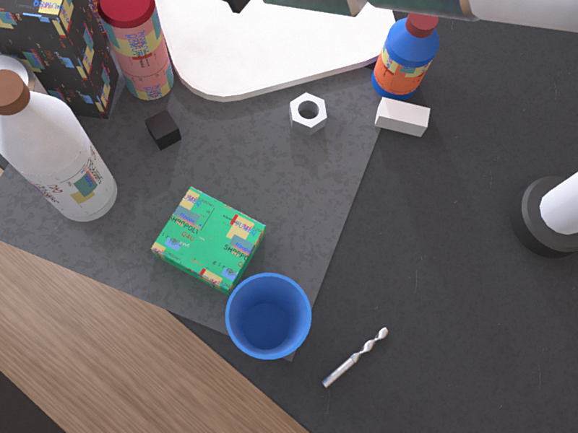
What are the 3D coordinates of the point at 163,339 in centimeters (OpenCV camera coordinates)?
(-32.9, 32.3, 139.2)

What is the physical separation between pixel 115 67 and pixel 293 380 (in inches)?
15.52

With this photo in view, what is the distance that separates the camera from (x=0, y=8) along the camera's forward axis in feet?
1.435

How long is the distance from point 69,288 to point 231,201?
3.327ft

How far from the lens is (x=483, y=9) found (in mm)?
208

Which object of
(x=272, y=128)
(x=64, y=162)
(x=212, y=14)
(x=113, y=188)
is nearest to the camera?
(x=64, y=162)

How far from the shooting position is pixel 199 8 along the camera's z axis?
2.130 feet

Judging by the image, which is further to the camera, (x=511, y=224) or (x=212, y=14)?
(x=212, y=14)

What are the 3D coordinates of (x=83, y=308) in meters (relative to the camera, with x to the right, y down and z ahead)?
(-0.544, 0.244, 1.403)

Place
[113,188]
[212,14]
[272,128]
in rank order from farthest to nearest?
1. [212,14]
2. [272,128]
3. [113,188]

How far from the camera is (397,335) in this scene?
0.543 m

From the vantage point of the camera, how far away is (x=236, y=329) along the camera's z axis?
0.486 m

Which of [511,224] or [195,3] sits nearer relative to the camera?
[511,224]

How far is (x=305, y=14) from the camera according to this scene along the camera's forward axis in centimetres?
65.8

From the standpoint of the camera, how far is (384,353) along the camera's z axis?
0.536 m

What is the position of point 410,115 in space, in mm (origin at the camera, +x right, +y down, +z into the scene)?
(136, -113, 598)

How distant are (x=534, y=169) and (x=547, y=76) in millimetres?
132

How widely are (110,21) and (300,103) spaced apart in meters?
0.215

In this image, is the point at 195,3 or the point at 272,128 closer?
the point at 272,128

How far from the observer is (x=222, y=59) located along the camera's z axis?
0.628 m

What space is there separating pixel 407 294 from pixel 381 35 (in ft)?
1.057

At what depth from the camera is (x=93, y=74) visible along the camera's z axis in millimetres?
534

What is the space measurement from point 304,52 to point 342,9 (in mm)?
407
